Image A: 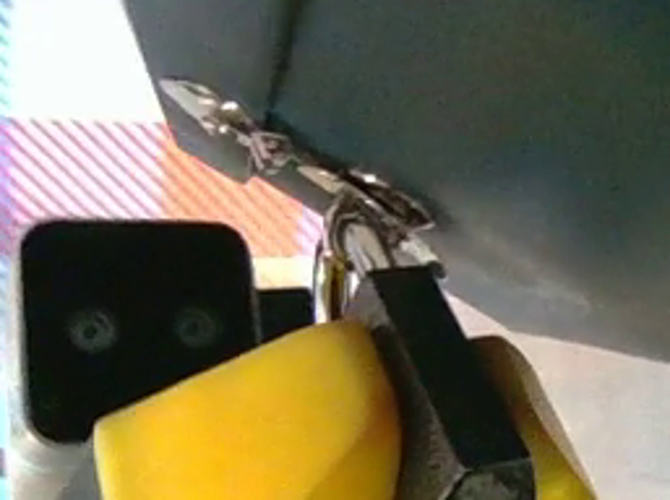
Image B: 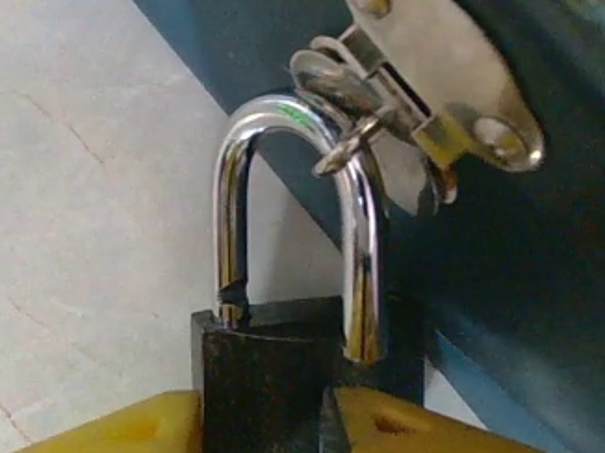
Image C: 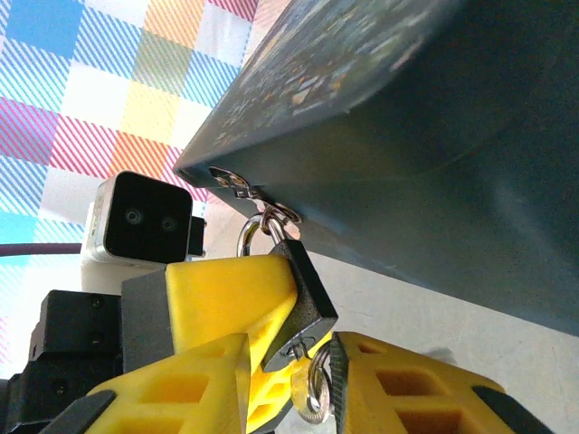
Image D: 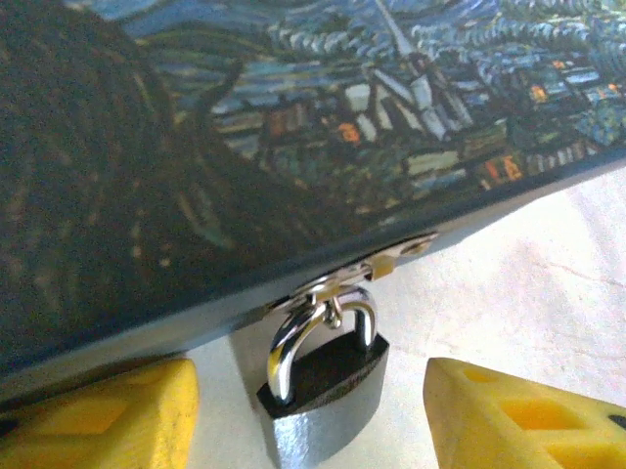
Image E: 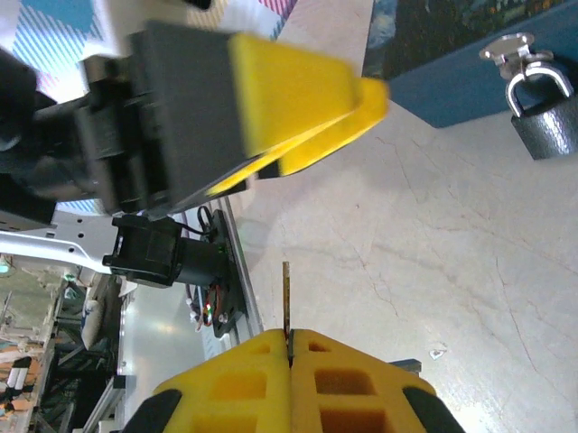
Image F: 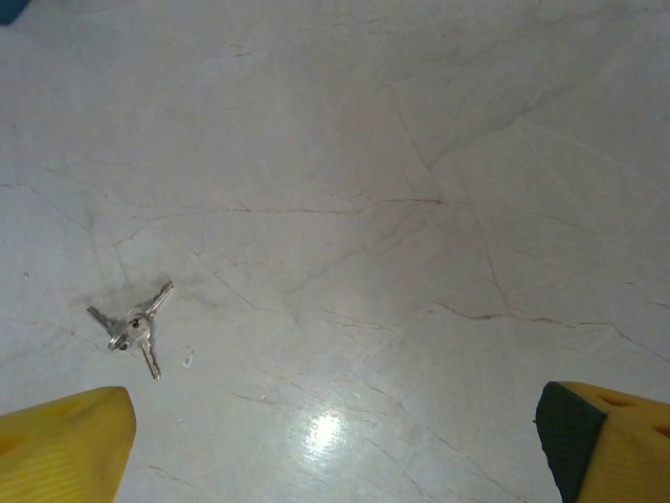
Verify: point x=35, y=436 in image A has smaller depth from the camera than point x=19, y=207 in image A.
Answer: yep
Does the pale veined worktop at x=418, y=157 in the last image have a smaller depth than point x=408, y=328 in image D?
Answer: nope
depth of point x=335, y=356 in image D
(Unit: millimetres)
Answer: 98 mm
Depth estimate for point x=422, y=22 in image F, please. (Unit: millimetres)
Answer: 182 mm
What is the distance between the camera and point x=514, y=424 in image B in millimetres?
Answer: 107 mm
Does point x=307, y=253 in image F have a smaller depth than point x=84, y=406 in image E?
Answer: yep
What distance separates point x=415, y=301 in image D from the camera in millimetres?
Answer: 126 mm
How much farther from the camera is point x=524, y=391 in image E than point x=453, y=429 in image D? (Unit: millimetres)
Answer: 101 mm
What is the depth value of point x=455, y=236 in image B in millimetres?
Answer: 80 mm
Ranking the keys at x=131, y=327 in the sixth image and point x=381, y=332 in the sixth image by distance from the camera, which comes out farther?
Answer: the keys at x=131, y=327 in the sixth image
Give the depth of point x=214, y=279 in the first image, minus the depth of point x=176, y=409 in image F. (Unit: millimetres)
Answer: -37 mm
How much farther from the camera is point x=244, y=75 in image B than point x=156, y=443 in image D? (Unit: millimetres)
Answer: 28 mm
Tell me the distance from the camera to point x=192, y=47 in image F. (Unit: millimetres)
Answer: 222 mm
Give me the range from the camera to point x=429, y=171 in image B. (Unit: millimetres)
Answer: 71 mm
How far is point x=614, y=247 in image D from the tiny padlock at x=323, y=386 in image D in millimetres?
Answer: 151 mm
